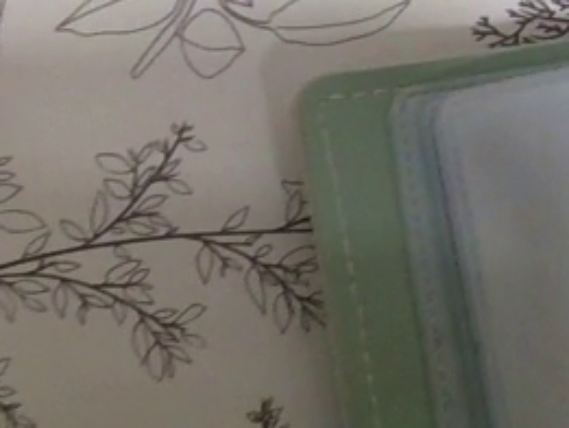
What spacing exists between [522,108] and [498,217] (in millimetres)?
15

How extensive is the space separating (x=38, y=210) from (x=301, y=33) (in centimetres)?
4.5

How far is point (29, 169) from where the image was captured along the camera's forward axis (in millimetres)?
118

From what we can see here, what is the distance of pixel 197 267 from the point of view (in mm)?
120

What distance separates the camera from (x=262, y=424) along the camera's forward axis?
0.12 metres

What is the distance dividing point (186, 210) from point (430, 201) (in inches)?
1.36

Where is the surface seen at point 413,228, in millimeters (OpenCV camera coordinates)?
(18, 2, 122)

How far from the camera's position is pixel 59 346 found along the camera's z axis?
0.12 m

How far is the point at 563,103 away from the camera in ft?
0.37

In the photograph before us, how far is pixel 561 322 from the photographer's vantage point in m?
0.12

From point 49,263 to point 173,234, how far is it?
0.058 feet

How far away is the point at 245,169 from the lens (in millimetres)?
121

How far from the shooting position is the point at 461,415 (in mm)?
121

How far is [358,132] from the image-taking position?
4.82 inches

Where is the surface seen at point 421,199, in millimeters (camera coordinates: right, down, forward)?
(19, -2, 122)

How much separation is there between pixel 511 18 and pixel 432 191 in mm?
28

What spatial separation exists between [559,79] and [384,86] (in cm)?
2.4

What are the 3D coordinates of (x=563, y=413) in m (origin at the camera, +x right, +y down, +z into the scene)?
(0.037, 0.026, 0.116)
